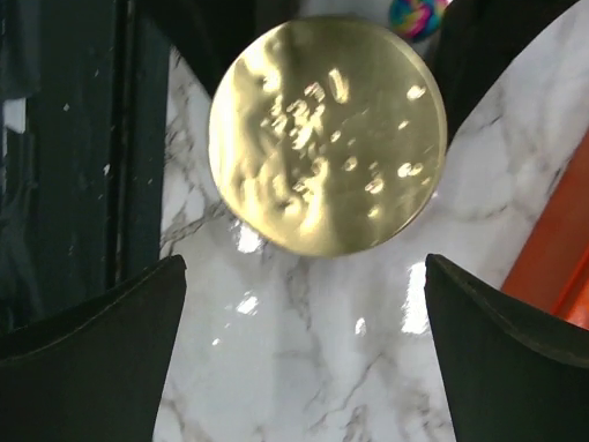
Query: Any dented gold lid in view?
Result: Yes.
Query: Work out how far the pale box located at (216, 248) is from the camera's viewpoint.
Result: I can't tell, because I don't see any pale box.
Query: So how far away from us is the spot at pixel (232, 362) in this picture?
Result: 9.8 in.
